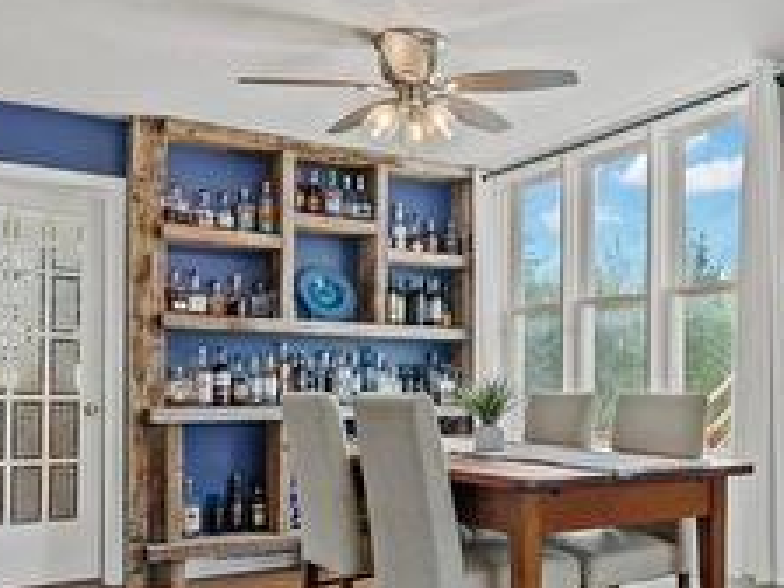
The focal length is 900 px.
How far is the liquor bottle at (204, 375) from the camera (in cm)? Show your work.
Edges: (201, 346), (204, 404)
Real span ≈ 31.7 cm
Span in pixels = √((204 − 201)² + (404 − 346)²) = 58 px
Depth = focal length × real span ÷ span in pixels = 900 × 31.7 ÷ 58 = 491.9 cm
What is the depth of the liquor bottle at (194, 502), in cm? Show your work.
Edges: (190, 476), (191, 536)
Real span ≈ 32.8 cm
Span in pixels = √((191 − 190)² + (536 − 476)²) = 60 px
Depth = focal length × real span ÷ span in pixels = 900 × 32.8 ÷ 60 = 492.0 cm
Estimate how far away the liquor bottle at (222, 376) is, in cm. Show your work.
Edges: (221, 348), (223, 406)
Real span ≈ 31.5 cm
Span in pixels = √((223 − 221)² + (406 − 348)²) = 58 px
Depth = focal length × real span ÷ span in pixels = 900 × 31.5 ÷ 58 = 488.8 cm
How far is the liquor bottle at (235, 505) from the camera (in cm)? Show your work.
Edges: (235, 471), (237, 531)
Real span ≈ 33.2 cm
Span in pixels = √((237 − 235)² + (531 − 471)²) = 60 px
Depth = focal length × real span ÷ span in pixels = 900 × 33.2 ÷ 60 = 498.0 cm
